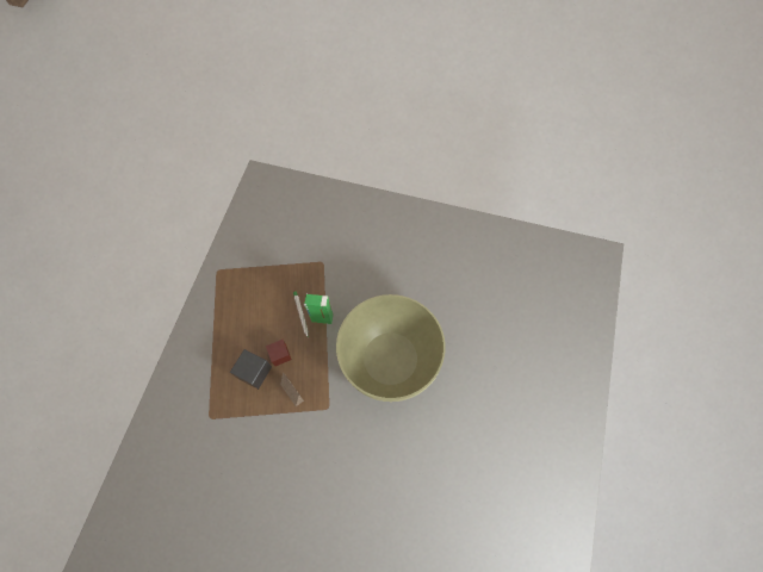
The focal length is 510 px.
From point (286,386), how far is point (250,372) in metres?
0.064 metres

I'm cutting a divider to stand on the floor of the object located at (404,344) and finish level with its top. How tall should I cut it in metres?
0.081 metres

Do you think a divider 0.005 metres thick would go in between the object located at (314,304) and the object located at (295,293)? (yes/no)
yes

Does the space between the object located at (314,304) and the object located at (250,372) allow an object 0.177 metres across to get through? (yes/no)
no

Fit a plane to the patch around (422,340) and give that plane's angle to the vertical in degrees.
41 deg

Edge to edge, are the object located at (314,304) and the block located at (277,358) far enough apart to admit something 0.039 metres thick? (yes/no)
yes

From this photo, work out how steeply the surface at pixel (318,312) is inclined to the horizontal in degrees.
90 deg

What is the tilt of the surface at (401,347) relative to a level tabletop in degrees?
0 deg

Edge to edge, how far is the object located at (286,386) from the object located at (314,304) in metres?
0.109 metres

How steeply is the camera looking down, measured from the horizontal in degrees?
67 deg

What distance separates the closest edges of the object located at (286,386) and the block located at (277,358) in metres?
0.030 metres

